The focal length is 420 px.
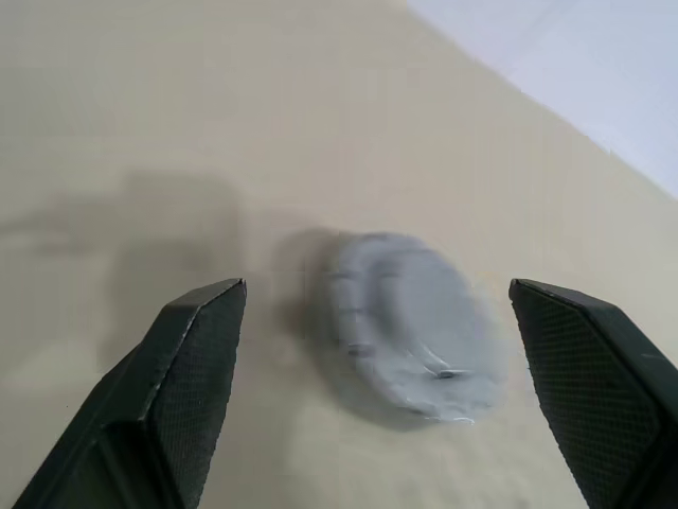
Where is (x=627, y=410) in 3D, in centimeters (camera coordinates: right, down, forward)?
(4.4, 2.4, 6.3)

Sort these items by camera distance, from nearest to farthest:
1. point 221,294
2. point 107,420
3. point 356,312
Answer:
1. point 107,420
2. point 221,294
3. point 356,312

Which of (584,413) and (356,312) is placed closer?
(584,413)

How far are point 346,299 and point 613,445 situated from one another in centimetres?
9.7

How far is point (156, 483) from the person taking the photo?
62 mm

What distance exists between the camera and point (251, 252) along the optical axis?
0.564 ft

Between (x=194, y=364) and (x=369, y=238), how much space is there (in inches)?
4.37

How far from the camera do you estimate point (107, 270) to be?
142mm

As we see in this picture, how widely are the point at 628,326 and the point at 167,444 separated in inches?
3.10

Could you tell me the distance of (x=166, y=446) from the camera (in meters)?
0.062

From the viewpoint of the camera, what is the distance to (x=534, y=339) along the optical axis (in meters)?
0.091

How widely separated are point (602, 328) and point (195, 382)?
0.230 ft

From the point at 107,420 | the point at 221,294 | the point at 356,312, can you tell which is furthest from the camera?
the point at 356,312

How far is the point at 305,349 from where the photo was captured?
6.35 inches

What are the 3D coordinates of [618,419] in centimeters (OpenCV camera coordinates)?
(4.4, 2.6, 6.5)

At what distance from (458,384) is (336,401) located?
0.149ft

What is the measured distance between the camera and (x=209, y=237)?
16.6 centimetres

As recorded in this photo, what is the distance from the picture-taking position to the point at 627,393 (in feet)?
0.207

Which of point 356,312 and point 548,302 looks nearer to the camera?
point 548,302

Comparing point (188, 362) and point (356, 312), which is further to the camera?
point (356, 312)

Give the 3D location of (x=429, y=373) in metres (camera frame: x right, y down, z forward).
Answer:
(0.033, 0.043, 0.151)

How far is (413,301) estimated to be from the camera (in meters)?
0.159

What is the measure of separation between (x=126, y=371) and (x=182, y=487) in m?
0.021
